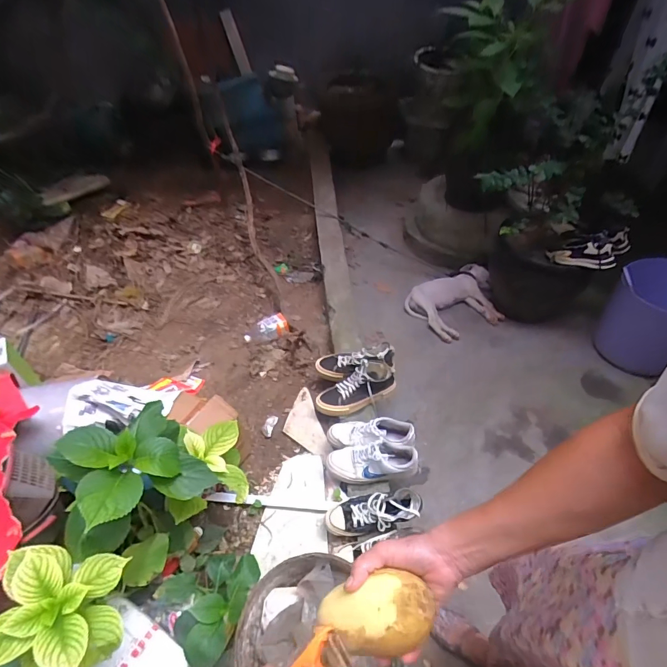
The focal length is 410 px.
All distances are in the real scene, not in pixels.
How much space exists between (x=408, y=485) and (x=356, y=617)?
100.3 cm

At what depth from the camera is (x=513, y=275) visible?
198.7 cm

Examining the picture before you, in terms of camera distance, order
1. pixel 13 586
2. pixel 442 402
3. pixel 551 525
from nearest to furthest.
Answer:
pixel 551 525
pixel 13 586
pixel 442 402

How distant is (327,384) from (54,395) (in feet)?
2.692

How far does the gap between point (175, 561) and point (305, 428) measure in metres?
0.539

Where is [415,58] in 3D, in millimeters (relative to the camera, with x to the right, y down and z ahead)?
(449, -1423, 2399)

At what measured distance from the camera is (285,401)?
1.457m

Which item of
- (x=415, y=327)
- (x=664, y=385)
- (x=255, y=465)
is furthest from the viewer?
(x=415, y=327)

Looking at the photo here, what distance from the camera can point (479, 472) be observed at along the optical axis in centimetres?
135.6

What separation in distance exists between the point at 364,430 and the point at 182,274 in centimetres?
111.1

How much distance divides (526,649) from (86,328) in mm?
1780

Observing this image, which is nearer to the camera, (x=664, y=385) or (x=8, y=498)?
(x=664, y=385)

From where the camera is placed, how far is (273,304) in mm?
1775

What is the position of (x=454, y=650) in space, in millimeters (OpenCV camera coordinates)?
(317, 833, 958)

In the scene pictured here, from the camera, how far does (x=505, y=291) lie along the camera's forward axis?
1.973m

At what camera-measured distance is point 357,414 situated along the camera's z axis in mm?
1348

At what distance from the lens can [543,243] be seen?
175.9 centimetres

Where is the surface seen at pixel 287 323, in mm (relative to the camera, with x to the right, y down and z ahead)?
(-174, -24, 1682)

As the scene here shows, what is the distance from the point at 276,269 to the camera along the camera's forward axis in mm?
1951

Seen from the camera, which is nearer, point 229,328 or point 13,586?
point 13,586

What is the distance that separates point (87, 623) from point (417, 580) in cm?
66.3

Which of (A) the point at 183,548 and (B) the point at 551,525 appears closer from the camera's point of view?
(B) the point at 551,525

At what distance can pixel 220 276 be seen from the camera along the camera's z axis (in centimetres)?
187.0
